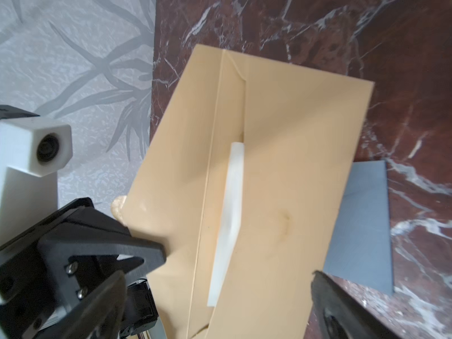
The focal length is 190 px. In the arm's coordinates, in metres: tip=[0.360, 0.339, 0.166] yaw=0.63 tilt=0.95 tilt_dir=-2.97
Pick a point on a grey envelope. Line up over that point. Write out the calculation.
Grey envelope: pixel (358, 260)
Where the gripper would land: (301, 235)
Gap right in the picture ≈ 0.017 m
Gap up in the picture ≈ -0.038 m
Picture right, in the arm's axes = (cos(yaw), sin(yaw)) = (cos(0.63), sin(0.63)) = (0.808, 0.589)
Picture up, in the arm's axes = (-sin(yaw), cos(yaw)) = (-0.589, 0.808)
Move = gap right · picture right + gap up · picture up = 0.017 · (0.808, 0.589) + (-0.038) · (-0.589, 0.808) = (0.036, -0.021) m
Target = tip + move = (0.360, 0.339) + (0.036, -0.021) = (0.396, 0.318) m
Length of the move = √(0.036² + (-0.021)²) = 0.042 m
Already lined up (within 0.02 m)? 0.042 ≥ 0.02, so no
